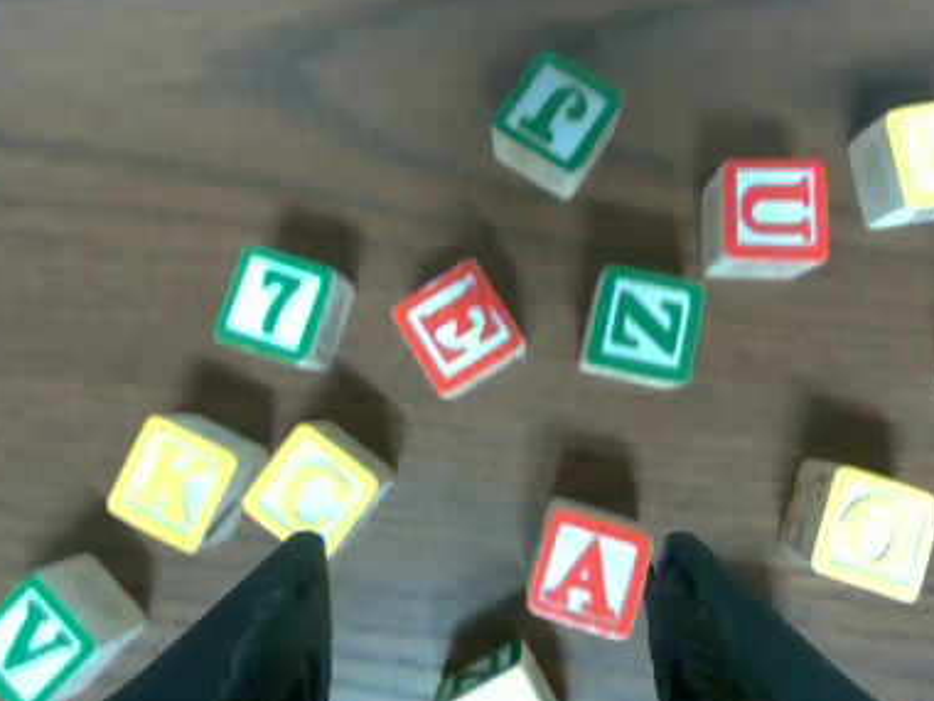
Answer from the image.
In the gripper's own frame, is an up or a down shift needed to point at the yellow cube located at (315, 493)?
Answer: Go down.
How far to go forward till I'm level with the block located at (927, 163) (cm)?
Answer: 15.4 cm forward.
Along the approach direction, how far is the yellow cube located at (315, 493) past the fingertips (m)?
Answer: 0.108 m.
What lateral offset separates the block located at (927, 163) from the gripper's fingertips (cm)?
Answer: I'd say 13.0 cm right.
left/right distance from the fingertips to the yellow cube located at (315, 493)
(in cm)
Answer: Close to 4.7 cm left.
